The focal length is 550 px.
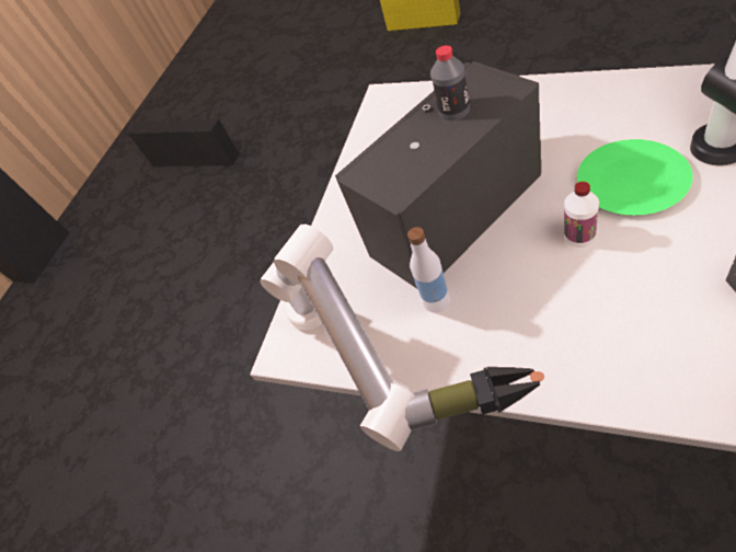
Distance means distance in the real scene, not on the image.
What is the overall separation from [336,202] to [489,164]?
0.47 meters

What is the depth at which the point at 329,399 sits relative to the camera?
186.8 centimetres

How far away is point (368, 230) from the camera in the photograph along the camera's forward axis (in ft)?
3.94

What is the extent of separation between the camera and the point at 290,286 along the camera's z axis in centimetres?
113.1

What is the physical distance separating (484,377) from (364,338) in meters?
0.21

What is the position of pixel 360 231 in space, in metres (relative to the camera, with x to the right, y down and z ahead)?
(-0.016, -0.100, 1.246)

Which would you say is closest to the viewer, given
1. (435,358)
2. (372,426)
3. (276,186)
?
(372,426)

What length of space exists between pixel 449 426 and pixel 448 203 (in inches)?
33.32

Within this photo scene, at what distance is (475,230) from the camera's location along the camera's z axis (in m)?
1.25

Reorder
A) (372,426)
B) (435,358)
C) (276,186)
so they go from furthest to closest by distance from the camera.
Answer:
(276,186), (435,358), (372,426)

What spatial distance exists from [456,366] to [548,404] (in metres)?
0.19

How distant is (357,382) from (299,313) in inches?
13.17

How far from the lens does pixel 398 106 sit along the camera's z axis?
1.65m

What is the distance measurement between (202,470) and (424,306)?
1095mm

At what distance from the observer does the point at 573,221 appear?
3.715 ft

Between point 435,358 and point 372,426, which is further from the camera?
point 435,358

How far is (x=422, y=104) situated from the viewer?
120.3cm

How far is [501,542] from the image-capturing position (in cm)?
147.6

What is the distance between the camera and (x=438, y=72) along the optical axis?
1071mm

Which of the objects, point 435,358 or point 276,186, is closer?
point 435,358

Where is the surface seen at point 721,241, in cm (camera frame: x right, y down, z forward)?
(71.5, -7.0, 110.6)

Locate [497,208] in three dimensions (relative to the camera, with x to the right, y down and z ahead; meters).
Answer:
(0.300, -0.155, 1.271)
